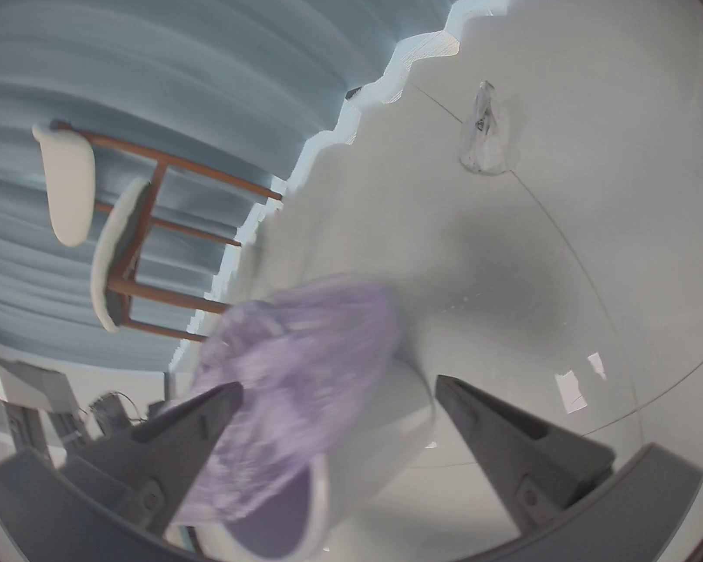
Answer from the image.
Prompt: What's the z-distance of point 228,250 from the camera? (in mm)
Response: 939

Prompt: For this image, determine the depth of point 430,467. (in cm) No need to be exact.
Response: 26

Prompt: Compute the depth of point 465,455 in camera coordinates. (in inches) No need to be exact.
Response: 9

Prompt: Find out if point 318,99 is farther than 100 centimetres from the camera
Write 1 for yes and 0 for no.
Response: 0

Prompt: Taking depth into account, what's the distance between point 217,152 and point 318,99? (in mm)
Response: 340

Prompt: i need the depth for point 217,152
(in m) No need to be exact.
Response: 0.55

